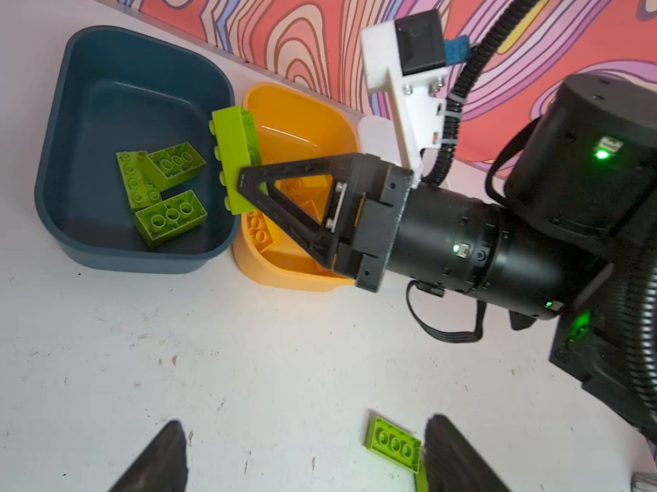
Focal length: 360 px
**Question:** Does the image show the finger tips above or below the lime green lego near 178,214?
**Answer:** Below.

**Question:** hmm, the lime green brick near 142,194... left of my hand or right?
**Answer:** left

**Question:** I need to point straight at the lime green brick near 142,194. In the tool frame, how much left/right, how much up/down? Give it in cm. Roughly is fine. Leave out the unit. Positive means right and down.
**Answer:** (-16, 4)

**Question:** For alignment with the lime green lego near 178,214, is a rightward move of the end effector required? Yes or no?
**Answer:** No.

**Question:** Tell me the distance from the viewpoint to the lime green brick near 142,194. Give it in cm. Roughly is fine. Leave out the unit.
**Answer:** 37

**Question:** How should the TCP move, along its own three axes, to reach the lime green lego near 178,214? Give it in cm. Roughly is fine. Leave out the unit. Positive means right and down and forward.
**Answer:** (-12, 6, 28)

